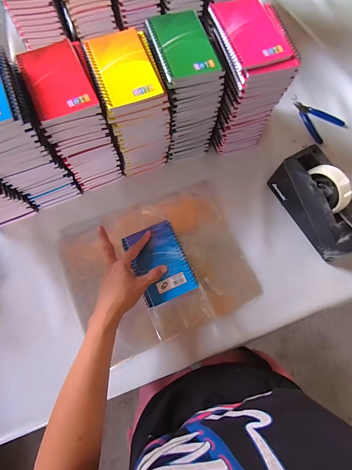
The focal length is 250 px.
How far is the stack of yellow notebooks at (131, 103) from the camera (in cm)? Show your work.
Opposite edges: (112, 33), (156, 168)
True size ≈ 26.3 cm
Size in the image = √((156 - 112)² + (168 - 33)²) = 142 px
Distance = focal length × true size / size in the image = 250 × 26.3 / 142 = 46.3 cm
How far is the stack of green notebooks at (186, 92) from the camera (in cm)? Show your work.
Opposite edges: (177, 12), (201, 153)
True size ≈ 27.0 cm
Size in the image = √((201 - 177)² + (153 - 12)²) = 143 px
Distance = focal length × true size / size in the image = 250 × 27.0 / 143 = 47.2 cm
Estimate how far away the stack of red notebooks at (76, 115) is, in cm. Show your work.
Opposite edges: (44, 46), (99, 187)
True size ≈ 26.8 cm
Size in the image = √((99 - 44)² + (187 - 46)²) = 151 px
Distance = focal length × true size / size in the image = 250 × 26.8 / 151 = 44.4 cm
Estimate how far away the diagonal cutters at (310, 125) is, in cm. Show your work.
Opposite edges: (294, 101), (322, 143)
True size ≈ 12.1 cm
Size in the image = √((322 - 294)² + (143 - 101)²) = 50 px
Distance = focal length × true size / size in the image = 250 × 12.1 / 50 = 60.5 cm
